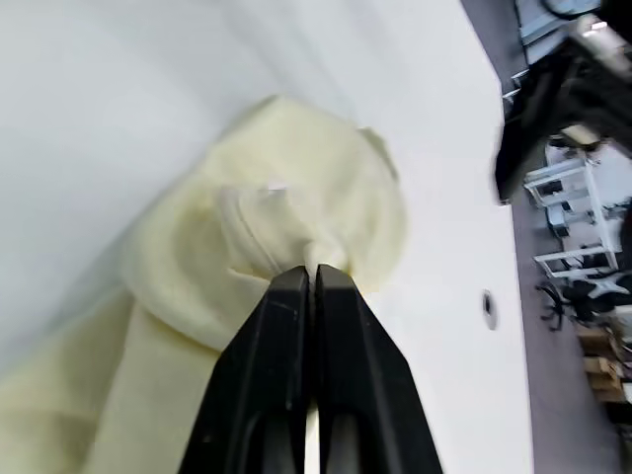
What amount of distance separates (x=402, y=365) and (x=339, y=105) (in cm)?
27.9

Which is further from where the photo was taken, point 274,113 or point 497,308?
point 497,308

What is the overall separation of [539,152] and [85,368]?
8.75 inches

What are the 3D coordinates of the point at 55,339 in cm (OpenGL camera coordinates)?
(-10.0, -3.3, -11.5)

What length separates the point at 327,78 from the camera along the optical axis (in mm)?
286

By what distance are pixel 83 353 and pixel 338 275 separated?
110mm

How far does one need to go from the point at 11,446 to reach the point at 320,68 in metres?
0.321

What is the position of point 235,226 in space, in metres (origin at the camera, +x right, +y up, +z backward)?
(-0.026, 0.009, -0.099)

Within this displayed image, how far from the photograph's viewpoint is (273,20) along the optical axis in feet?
0.828

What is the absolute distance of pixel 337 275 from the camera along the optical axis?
8.3cm

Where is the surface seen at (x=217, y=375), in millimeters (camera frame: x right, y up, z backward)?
(-19, -24, -59)

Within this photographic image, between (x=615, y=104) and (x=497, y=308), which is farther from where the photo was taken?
(x=497, y=308)

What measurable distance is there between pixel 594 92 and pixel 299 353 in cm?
19.8

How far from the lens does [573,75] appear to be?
0.149m

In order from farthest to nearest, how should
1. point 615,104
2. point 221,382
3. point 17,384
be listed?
1. point 615,104
2. point 17,384
3. point 221,382

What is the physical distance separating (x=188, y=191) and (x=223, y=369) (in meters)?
0.118

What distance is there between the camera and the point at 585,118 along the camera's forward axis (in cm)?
15.3

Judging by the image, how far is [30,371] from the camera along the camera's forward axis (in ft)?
0.360

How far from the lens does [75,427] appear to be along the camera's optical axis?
113mm

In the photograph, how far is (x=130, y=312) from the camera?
125 mm

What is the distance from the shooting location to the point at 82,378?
0.384 ft

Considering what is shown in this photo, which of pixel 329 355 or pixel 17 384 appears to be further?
pixel 17 384

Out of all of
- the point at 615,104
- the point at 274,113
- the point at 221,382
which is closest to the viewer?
the point at 221,382
